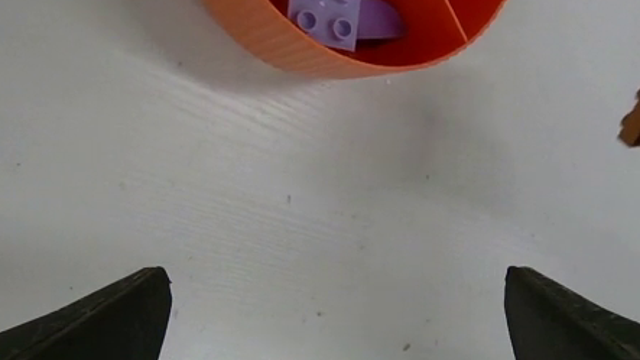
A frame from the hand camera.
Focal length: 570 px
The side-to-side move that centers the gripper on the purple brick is 0.6 cm left.
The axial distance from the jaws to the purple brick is 13.9 cm.
